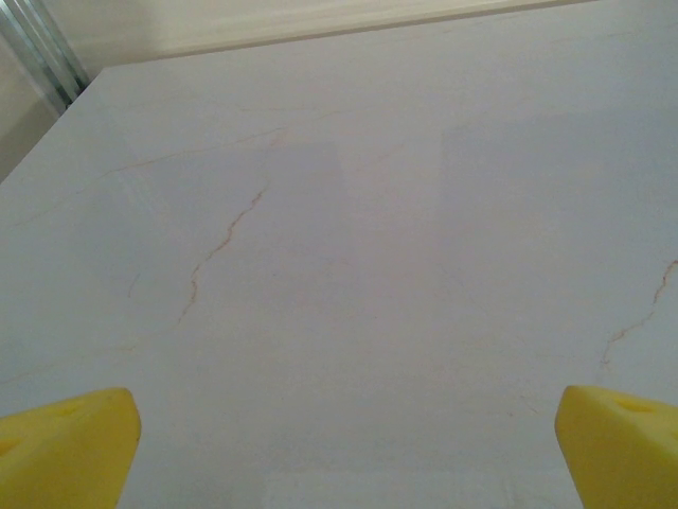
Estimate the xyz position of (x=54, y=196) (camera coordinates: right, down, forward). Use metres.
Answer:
(-0.195, -0.039, 0.283)

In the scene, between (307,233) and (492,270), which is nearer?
(492,270)

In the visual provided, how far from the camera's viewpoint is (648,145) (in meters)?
0.229

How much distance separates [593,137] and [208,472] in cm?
26.1

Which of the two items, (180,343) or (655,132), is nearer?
(180,343)

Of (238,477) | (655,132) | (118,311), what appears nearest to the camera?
(238,477)

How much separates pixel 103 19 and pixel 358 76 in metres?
0.275

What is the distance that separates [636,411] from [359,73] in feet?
1.020

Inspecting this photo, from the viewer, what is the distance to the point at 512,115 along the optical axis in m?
0.266

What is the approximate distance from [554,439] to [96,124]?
0.383 metres

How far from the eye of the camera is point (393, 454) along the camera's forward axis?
14.4 centimetres

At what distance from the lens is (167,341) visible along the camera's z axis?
0.189m

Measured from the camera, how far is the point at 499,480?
134mm

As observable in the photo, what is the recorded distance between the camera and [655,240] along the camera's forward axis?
0.615 ft

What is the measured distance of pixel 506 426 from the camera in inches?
5.70

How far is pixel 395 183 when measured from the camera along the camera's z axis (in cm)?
23.8

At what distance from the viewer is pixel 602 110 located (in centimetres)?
25.6

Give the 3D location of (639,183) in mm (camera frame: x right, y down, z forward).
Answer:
(154, -36, 211)

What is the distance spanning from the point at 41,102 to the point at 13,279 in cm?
28.3

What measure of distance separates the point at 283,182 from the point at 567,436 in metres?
0.201

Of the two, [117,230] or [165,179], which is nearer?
[117,230]

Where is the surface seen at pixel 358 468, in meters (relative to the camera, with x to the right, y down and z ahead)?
(0.007, 0.074, 0.143)

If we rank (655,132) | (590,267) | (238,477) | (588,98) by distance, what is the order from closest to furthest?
(238,477), (590,267), (655,132), (588,98)
